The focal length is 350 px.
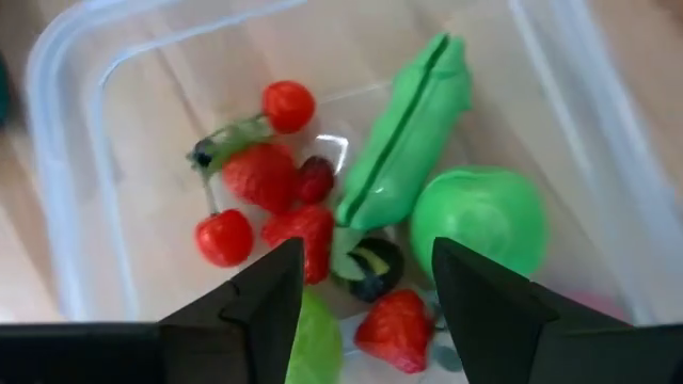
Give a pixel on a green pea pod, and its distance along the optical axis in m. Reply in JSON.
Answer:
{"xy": [400, 140], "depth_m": 0.137}

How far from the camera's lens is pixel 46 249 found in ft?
0.55

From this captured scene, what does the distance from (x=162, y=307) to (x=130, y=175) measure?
2.61 inches

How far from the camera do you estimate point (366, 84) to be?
0.17m

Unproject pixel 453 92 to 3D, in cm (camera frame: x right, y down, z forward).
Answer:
(4.4, -4.1, 13.8)

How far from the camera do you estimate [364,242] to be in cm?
14.4

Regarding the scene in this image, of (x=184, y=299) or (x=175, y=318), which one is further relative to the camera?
(x=184, y=299)

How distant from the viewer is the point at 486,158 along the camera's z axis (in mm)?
165

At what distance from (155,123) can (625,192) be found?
23.1cm

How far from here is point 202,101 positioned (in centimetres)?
17.4

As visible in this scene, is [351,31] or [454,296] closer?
[454,296]

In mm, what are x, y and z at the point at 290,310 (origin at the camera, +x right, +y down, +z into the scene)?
(-13, 29, 86)

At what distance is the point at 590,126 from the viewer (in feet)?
0.55

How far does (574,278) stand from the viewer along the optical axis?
156 millimetres

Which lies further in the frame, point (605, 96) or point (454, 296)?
point (605, 96)

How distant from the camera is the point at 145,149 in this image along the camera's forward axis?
17.1 centimetres

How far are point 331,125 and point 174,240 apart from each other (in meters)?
0.09

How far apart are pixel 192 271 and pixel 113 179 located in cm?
6.1
